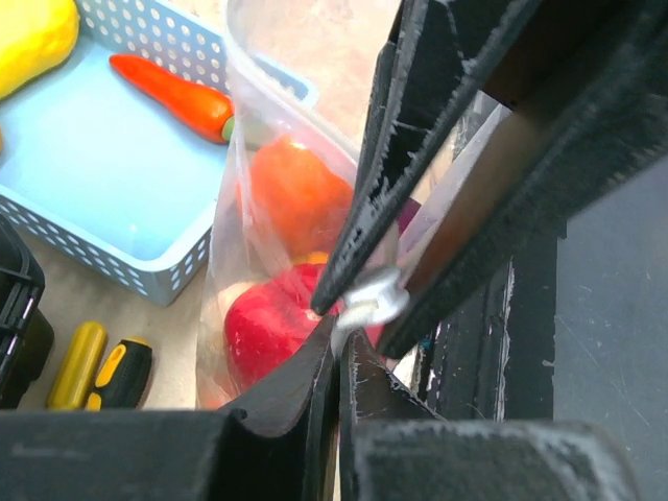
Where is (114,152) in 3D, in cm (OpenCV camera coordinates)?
(-18.7, -8.3, 39.8)

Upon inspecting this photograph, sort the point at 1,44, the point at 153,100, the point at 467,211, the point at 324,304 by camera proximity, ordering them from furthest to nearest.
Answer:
the point at 153,100, the point at 1,44, the point at 324,304, the point at 467,211

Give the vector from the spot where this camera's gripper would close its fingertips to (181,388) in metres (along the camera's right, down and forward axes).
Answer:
(-0.109, 0.071, 0.172)

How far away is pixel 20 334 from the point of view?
21.8 centimetres

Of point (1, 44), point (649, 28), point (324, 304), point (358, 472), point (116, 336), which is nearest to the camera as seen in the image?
point (358, 472)

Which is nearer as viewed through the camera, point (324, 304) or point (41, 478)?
point (41, 478)

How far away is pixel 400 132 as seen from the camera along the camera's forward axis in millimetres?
82

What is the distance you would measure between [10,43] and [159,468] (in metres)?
0.458

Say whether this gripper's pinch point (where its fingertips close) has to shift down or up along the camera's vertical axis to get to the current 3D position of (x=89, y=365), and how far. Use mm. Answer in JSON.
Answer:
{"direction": "down", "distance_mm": 49}

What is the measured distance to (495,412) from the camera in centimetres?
35.2

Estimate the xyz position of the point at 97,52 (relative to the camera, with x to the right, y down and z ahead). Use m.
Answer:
(-0.226, -0.190, 0.447)

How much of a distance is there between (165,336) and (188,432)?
1.068 feet

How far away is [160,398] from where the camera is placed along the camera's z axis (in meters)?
0.315

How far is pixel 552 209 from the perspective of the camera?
0.257 feet

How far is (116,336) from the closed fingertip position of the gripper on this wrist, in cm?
24.1

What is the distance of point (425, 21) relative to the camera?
2.82 inches

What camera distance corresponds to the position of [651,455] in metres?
0.360

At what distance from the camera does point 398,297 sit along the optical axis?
103mm

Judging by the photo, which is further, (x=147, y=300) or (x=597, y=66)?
(x=147, y=300)

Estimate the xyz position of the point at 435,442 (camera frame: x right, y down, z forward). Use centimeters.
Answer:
(0.7, 1.4, 3.1)

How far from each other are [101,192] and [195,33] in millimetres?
154

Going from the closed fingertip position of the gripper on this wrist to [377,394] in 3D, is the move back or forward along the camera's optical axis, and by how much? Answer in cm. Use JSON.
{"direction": "back", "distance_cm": 6.5}

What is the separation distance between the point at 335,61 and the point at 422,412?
20.27 inches

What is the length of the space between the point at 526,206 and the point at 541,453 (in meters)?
0.058

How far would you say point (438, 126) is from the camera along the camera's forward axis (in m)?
0.080

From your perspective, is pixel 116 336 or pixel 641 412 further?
pixel 641 412

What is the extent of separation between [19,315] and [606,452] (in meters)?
0.254
